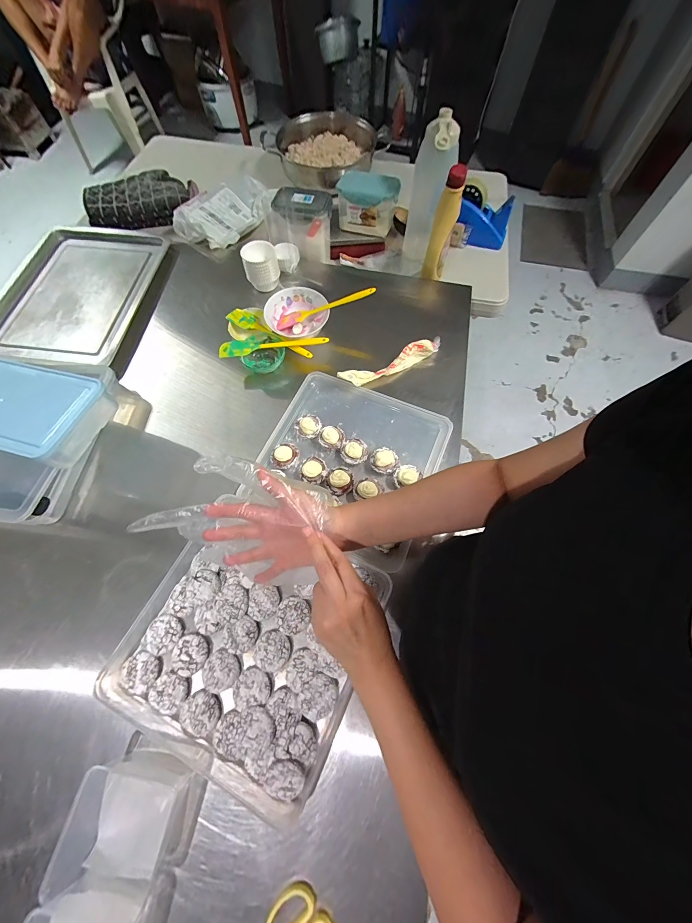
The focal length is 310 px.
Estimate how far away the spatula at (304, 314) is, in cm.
63.2
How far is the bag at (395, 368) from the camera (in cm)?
61.8
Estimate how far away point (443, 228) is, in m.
0.671
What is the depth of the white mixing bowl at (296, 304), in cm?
65.4
